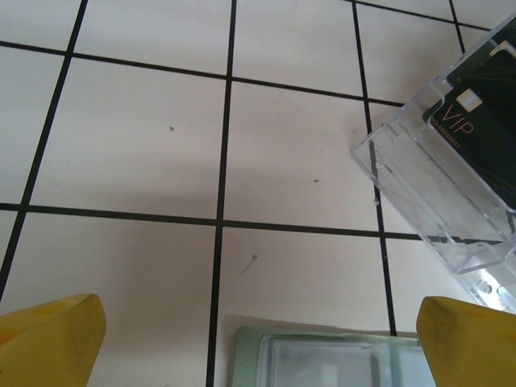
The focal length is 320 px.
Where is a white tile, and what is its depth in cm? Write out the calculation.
Pixel: (115, 157)
Opposite edges: (52, 131), (219, 145)
Size in the image = √((219 − 52)² + (145 − 131)²) = 168 px
Physical size ≈ 9.3 cm
Depth = focal length × physical size / size in the image = 320 × 9.3 / 168 = 17.7 cm
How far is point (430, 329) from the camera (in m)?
0.088
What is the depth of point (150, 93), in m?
0.197
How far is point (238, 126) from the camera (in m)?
0.201
